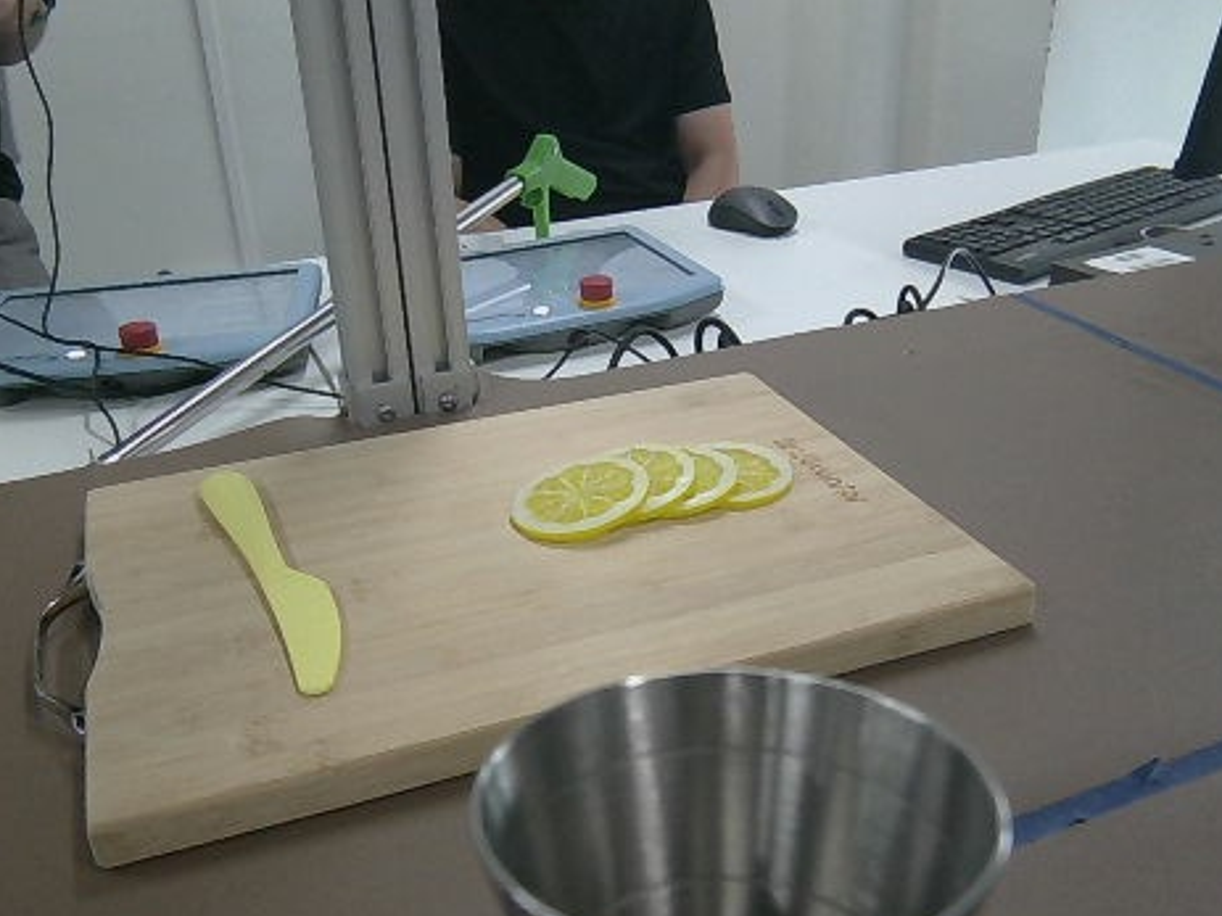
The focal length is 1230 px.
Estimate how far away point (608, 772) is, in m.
0.14
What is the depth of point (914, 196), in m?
1.42
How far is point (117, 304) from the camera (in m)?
1.06
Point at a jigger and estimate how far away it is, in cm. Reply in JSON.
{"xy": [745, 864], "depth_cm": 14.4}
